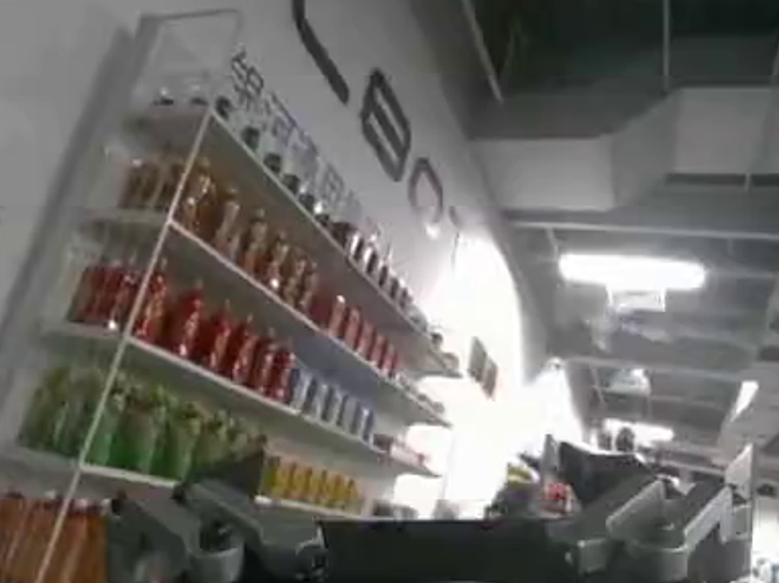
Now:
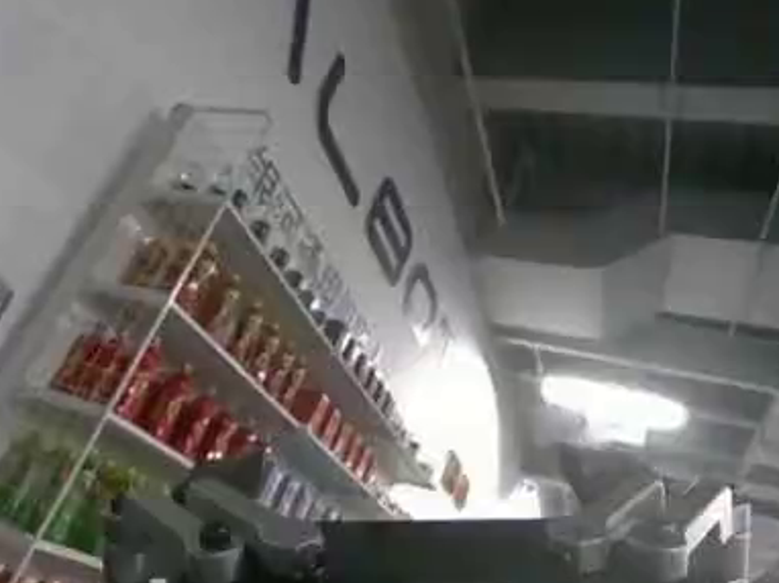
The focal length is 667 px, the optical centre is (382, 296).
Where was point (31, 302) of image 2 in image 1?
[33, 237]
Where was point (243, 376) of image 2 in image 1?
[255, 286]
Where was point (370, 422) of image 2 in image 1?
[389, 320]
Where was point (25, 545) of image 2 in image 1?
[70, 471]
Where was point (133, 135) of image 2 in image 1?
[103, 54]
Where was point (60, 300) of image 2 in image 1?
[61, 232]
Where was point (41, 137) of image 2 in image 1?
[9, 68]
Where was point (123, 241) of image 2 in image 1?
[113, 166]
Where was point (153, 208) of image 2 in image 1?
[137, 128]
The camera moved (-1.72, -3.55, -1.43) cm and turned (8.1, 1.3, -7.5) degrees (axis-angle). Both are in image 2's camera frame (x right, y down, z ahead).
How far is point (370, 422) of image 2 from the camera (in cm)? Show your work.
Same point in image 1: (389, 320)
Lens distortion: small
Without the rotation = (389, 320) rotated by (-8.1, -1.3, 7.5) degrees = (364, 415)
Disparity in y = 415 − 422 = -7 px, too small to triangulate
Depth ≈ 240.2 cm
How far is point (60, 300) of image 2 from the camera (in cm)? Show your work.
Same point in image 1: (61, 232)
Lens distortion: small
Without the rotation = (61, 232) rotated by (-8.1, -1.3, 7.5) degrees = (50, 284)
Disparity in y = 284 − 300 = -16 px
Pixels from centre = 284 − 296 = -12 px
Depth = (focal length × move down − pixels from centre × move ahead) / disparity = (667 × (-3.55) − (-12) × (-1.43)) / (-16) = (-2367.85 − 17.16) / (-16) = -2385.01 / (-16) = 149.1 cm
